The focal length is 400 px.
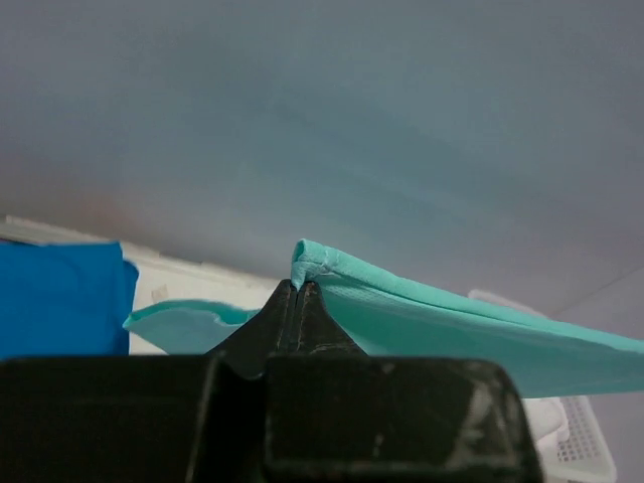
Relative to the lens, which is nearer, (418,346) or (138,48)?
(418,346)

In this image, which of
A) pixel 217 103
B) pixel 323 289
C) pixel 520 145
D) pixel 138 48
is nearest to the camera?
pixel 323 289

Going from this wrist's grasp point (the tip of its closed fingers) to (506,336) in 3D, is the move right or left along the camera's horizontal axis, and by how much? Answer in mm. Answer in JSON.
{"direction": "right", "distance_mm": 92}

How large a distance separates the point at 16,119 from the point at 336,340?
580mm

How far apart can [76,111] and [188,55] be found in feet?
0.545

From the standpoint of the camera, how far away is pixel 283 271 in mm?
756

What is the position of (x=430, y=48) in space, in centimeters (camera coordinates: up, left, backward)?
(22.4, -13.2, -44.6)

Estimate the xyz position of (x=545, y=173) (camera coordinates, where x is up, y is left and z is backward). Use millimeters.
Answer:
(109, -351, -594)

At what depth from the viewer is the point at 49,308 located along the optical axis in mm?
462

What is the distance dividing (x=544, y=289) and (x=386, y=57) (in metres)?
0.653

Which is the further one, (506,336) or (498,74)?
(498,74)

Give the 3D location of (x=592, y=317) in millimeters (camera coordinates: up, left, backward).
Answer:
(-160, -615, -865)

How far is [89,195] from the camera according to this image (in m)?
0.591

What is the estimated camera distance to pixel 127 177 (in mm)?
568

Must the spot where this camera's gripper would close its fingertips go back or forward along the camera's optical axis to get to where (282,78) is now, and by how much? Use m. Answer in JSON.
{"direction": "forward", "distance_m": 0.316}

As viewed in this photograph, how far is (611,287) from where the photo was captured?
2.769 ft

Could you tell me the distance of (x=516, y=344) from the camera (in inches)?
7.22

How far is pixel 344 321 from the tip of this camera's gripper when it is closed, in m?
0.027

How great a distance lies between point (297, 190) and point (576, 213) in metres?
0.476

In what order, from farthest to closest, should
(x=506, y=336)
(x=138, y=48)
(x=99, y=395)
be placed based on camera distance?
1. (x=138, y=48)
2. (x=506, y=336)
3. (x=99, y=395)

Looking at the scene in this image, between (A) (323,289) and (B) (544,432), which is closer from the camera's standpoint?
(A) (323,289)

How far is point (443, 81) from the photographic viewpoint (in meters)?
0.476

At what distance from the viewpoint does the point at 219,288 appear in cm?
68.6

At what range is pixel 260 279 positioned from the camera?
0.739m

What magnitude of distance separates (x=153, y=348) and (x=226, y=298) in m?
0.150

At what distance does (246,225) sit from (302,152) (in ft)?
0.573

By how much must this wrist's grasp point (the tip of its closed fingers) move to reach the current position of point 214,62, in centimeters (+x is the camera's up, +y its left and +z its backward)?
(22.5, 10.8, -29.8)
